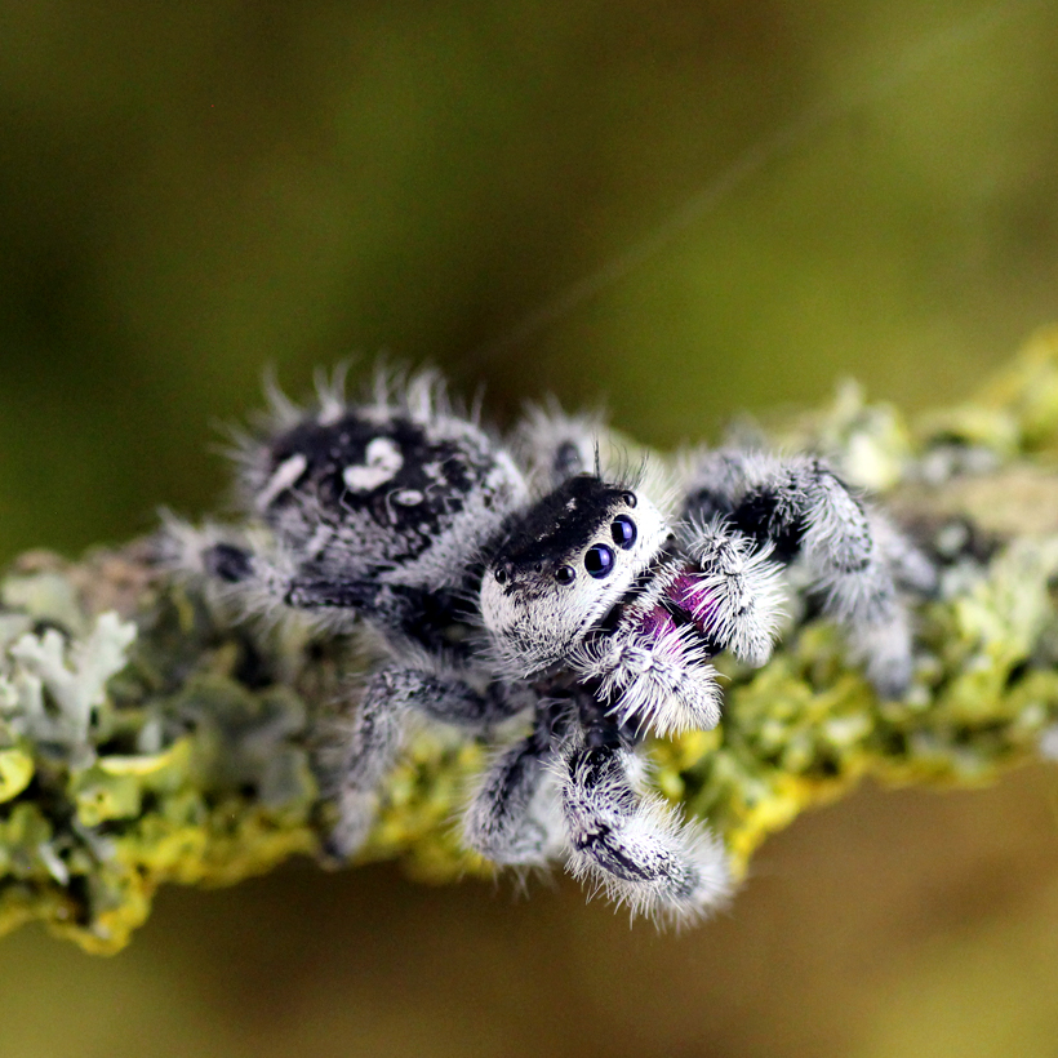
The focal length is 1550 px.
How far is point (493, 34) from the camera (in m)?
0.041
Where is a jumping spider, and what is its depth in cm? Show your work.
Pixel: (545, 607)
Opposite edges: (173, 529), (901, 689)
Size in pixels = sqrt((901 - 173)^2 + (689 - 529)^2) = 745 px
Actual size ≈ 1.6 cm
Distance = focal length * actual size / size in pixels = 1550 * 1.6 / 745 = 3.3 cm
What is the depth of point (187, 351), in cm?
4.2
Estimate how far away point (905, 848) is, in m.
0.036
